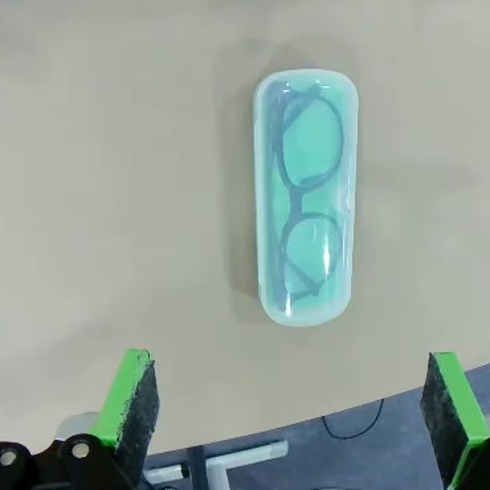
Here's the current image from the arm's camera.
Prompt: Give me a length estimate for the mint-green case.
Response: Around 16.5 cm.

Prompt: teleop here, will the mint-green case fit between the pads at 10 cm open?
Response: Yes.

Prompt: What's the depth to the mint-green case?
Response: Around 28.9 cm.

